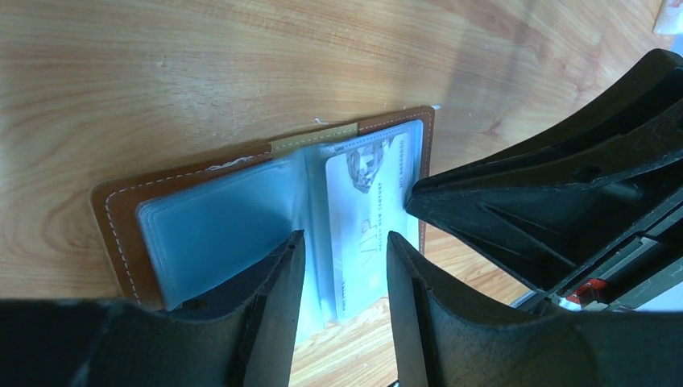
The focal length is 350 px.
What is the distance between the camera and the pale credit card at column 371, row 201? about 17.0 centimetres
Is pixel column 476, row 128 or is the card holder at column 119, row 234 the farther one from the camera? pixel column 476, row 128
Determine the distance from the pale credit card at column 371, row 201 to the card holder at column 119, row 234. about 10.4 centimetres
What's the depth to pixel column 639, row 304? about 14.5 centimetres
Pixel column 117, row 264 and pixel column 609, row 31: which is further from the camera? pixel column 609, row 31
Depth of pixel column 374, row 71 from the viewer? about 15.4 centimetres
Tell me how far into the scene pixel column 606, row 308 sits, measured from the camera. about 15.1 centimetres
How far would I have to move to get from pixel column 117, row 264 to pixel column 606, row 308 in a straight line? about 19.3 centimetres
